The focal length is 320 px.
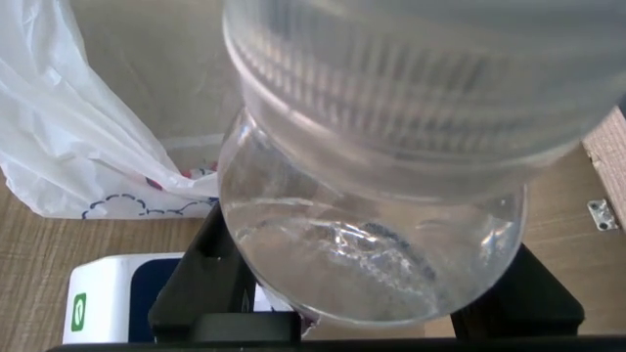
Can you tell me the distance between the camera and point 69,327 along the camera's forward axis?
0.18 meters

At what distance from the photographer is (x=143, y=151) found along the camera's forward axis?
0.18m

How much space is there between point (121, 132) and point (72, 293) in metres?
0.10

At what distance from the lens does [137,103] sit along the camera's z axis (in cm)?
26.3

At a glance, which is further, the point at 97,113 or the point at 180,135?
the point at 180,135

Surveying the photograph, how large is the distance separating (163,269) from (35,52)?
12.5cm

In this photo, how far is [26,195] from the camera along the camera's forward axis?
0.591ft

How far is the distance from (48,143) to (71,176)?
0.079ft

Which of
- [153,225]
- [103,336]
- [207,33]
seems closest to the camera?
[103,336]

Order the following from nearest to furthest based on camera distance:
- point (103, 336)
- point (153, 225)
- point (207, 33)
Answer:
point (103, 336)
point (153, 225)
point (207, 33)

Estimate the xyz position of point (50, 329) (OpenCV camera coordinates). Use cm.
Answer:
(-14.9, 9.1, 17.9)

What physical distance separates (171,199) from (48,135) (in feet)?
0.26

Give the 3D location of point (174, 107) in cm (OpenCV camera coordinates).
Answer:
(-12.2, -5.9, 28.5)

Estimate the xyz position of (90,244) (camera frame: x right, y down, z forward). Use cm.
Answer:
(-14.5, 4.8, 20.6)

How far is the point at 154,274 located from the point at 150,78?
18.0 cm

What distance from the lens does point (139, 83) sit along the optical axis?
267mm

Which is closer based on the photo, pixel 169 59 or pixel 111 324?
pixel 111 324

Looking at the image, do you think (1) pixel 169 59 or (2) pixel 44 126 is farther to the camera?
(1) pixel 169 59

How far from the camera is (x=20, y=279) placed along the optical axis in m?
0.17

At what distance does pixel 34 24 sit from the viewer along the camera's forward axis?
0.485 ft

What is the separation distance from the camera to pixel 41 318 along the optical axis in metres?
0.18

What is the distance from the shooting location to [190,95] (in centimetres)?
29.8
